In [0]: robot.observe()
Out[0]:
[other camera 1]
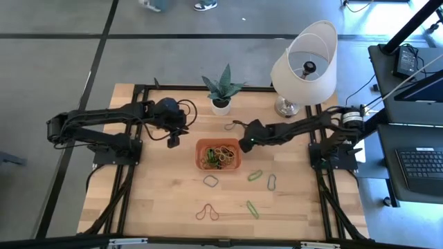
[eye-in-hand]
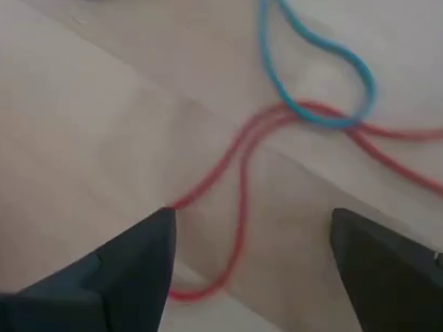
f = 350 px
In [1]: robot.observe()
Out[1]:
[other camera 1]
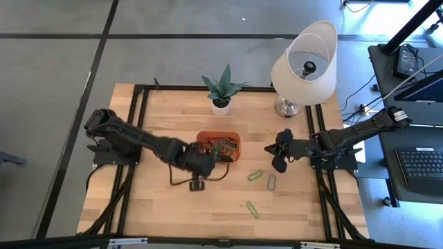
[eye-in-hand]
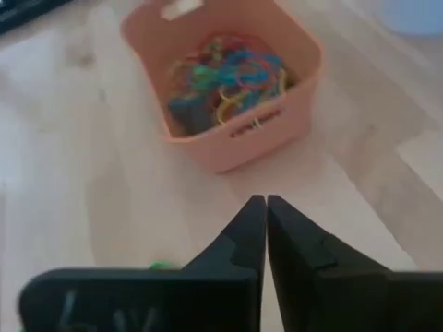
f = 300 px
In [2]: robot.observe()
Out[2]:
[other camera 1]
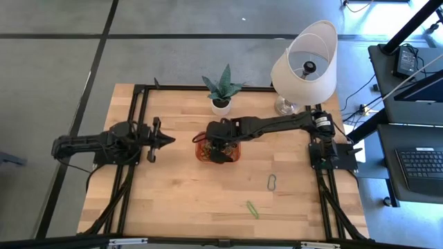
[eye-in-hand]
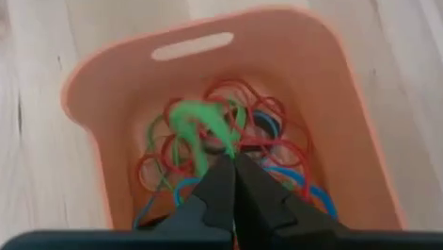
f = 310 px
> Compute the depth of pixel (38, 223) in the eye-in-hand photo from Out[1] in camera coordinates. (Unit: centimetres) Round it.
32 centimetres.
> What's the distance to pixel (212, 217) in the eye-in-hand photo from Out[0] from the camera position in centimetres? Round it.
11 centimetres.
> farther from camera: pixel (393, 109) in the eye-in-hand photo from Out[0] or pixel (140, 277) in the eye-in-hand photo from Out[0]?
Pixel (393, 109) in the eye-in-hand photo from Out[0].
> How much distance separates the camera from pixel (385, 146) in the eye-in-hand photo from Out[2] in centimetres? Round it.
23 centimetres.
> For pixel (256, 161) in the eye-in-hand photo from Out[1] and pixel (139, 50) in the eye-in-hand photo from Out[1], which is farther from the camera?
Pixel (139, 50) in the eye-in-hand photo from Out[1].
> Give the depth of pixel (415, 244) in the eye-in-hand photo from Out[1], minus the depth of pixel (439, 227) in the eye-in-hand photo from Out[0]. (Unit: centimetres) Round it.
11 centimetres.
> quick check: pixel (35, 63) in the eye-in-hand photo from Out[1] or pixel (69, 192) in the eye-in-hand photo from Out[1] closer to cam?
Pixel (69, 192) in the eye-in-hand photo from Out[1].
